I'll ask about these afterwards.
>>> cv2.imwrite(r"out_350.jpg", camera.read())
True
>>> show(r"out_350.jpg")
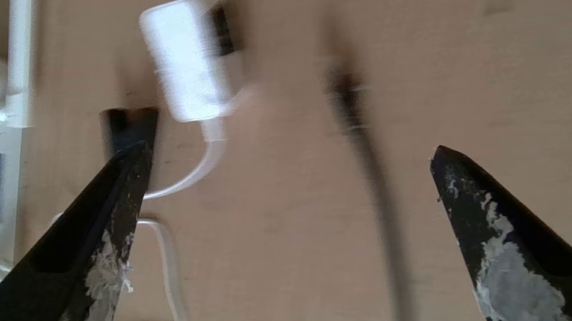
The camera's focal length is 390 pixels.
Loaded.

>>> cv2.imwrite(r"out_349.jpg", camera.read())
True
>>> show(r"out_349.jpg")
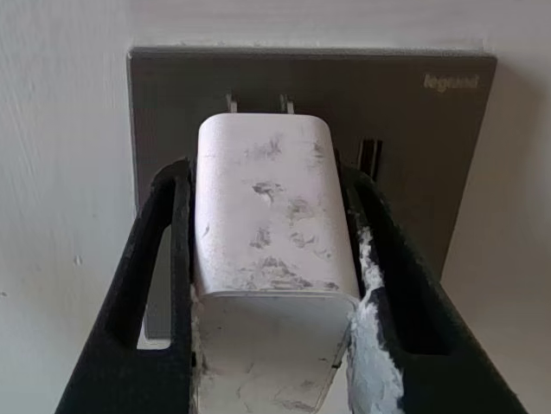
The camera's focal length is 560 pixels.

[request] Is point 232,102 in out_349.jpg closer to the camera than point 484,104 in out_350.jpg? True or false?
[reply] true
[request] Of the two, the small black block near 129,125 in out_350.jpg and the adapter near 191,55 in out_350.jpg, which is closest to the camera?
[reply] the adapter
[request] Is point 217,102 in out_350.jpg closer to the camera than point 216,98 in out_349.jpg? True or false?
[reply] false
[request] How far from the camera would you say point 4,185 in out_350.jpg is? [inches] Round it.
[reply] 11 inches
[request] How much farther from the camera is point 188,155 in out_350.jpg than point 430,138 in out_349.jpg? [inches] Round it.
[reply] 4 inches
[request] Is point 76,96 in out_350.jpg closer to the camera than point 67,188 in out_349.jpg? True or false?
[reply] false
